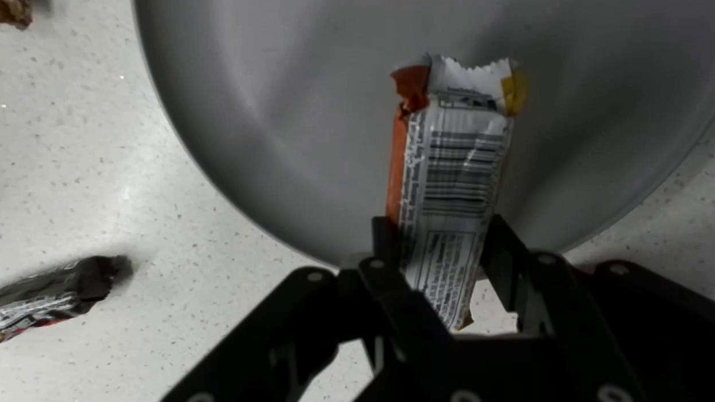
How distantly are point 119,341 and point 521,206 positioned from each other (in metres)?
0.263

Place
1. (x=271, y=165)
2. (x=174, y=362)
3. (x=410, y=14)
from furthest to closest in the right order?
(x=174, y=362) → (x=271, y=165) → (x=410, y=14)

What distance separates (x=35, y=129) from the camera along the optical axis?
223 mm

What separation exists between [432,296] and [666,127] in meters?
0.137

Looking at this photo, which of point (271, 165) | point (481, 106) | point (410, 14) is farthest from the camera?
point (271, 165)

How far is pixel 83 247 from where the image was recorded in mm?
249

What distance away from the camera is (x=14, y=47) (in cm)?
20.7

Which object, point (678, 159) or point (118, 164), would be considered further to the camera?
point (118, 164)

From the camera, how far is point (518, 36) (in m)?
0.190

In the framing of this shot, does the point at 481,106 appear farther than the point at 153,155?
No

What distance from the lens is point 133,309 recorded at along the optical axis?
26.5cm

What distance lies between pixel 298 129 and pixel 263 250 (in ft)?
0.248

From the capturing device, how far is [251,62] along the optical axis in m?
0.201

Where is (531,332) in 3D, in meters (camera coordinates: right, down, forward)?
(0.046, 0.035, 0.111)

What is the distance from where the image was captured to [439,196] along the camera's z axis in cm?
14.4

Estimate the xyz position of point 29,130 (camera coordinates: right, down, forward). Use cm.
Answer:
(-17.3, -3.7, 22.3)

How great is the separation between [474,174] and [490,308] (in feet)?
0.449

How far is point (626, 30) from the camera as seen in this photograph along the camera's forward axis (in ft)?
0.609

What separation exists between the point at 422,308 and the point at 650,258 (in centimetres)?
19.6

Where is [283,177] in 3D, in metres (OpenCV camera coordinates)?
(-0.039, -0.012, 0.222)

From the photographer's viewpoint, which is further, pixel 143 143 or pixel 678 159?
pixel 143 143

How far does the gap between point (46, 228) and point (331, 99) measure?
0.185m

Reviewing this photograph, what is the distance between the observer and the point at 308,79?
0.664 feet
